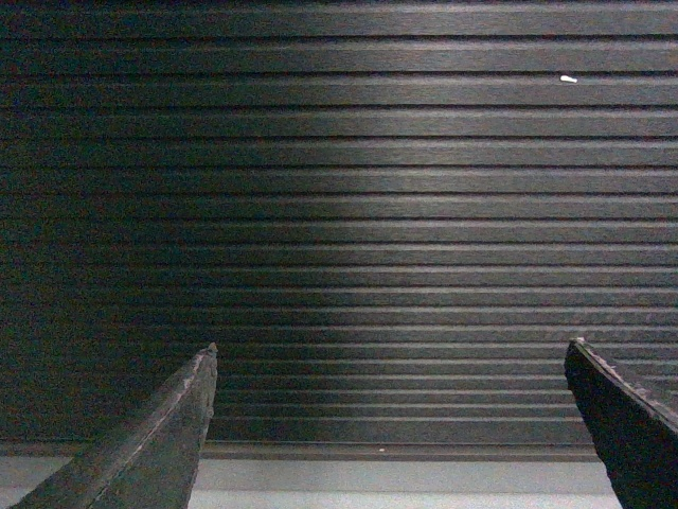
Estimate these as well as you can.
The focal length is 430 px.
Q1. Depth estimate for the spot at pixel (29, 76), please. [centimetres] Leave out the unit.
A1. 30.3

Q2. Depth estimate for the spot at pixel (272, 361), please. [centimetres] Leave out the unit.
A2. 43.8

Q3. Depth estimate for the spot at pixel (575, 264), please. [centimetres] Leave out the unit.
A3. 37.2

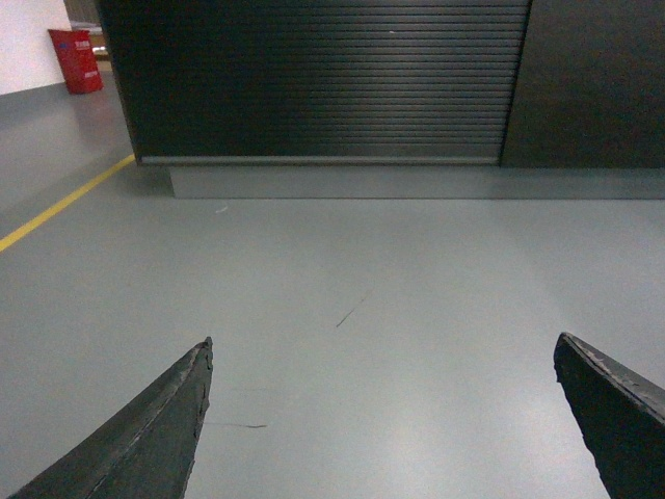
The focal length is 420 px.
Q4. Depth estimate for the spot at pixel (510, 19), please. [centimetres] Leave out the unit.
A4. 129.3

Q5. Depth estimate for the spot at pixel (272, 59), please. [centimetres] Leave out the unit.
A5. 137.2

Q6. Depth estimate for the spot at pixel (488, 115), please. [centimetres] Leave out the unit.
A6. 143.6

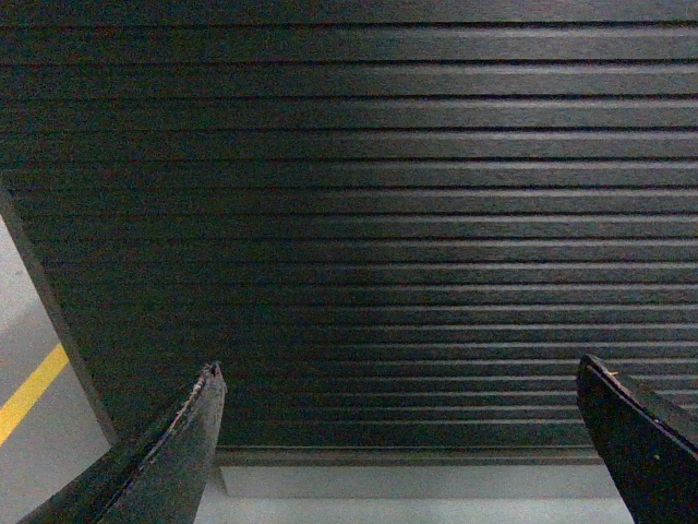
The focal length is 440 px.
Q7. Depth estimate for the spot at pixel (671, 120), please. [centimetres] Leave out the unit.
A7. 31.0

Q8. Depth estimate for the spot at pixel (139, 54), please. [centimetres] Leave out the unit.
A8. 29.5

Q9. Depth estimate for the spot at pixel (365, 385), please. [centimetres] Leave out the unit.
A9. 44.8

